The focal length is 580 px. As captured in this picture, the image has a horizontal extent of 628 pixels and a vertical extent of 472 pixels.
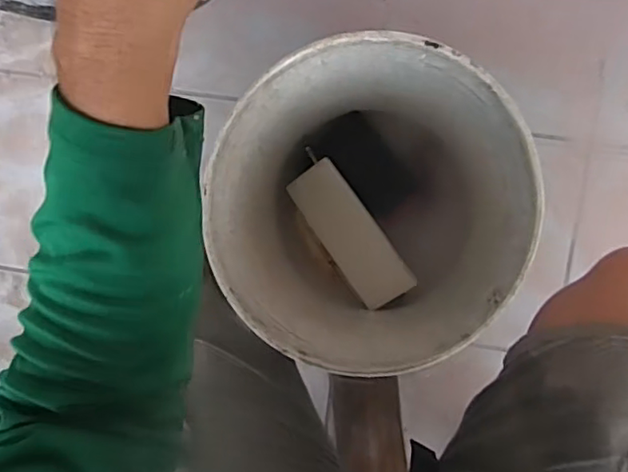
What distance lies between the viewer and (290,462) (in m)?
0.579

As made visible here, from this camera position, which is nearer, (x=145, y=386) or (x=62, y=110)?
(x=62, y=110)

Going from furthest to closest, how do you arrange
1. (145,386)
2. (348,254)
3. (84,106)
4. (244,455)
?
(348,254) > (244,455) > (145,386) > (84,106)

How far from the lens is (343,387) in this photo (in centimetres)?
82.5

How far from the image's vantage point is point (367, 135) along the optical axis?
767 mm

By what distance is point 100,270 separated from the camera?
0.269m

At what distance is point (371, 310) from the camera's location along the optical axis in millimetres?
768

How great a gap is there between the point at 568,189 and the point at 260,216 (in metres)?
0.433

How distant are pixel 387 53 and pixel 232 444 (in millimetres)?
403

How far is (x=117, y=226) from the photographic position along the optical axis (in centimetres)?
25.8

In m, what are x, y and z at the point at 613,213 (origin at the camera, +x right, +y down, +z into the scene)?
(0.421, -0.032, 0.822)

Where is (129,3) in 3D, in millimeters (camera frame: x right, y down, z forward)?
(-66, -83, 210)

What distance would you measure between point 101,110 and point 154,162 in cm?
3.5

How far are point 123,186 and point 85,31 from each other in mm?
64

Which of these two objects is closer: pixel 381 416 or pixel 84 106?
pixel 84 106

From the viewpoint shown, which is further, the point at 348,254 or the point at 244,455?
the point at 348,254

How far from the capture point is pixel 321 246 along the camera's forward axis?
785 millimetres

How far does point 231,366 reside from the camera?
581mm

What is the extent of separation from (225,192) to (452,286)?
315 mm

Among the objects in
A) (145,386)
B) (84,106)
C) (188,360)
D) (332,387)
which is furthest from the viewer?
(332,387)

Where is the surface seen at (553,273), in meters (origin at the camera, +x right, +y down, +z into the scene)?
(0.331, 0.051, 0.808)

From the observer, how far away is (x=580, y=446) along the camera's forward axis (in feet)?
1.616

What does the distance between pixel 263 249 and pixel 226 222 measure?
0.418 ft
